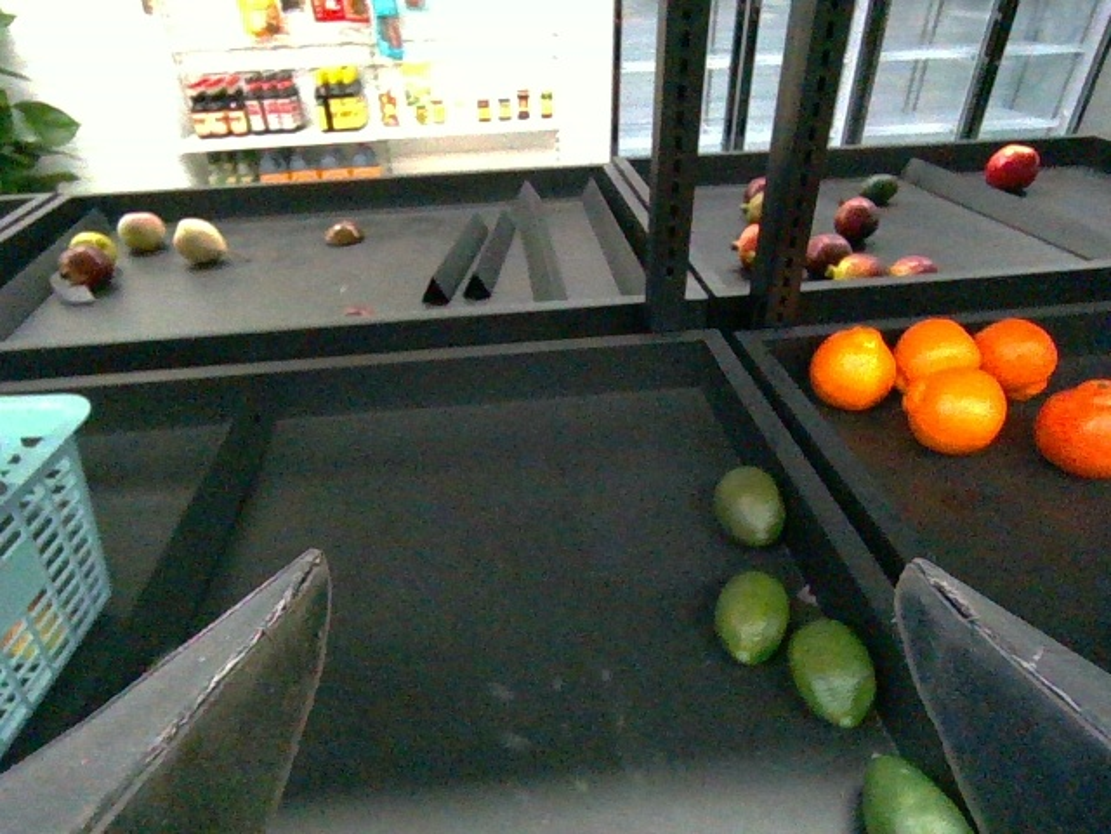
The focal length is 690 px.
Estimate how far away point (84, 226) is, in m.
1.43
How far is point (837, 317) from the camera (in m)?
0.98
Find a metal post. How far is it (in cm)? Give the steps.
Location: (808, 61)
Edge pixels: (770, 158), (823, 166)
Size in the image = sqrt((823 - 770)^2 + (166 - 158)^2) = 54 px
Physical size: about 6.1 cm
Distance = focal length * physical size / size in the image = 690 * 6.1 / 54 = 77.9 cm
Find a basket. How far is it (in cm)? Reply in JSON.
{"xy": [56, 589], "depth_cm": 52.4}
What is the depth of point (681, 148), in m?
0.77
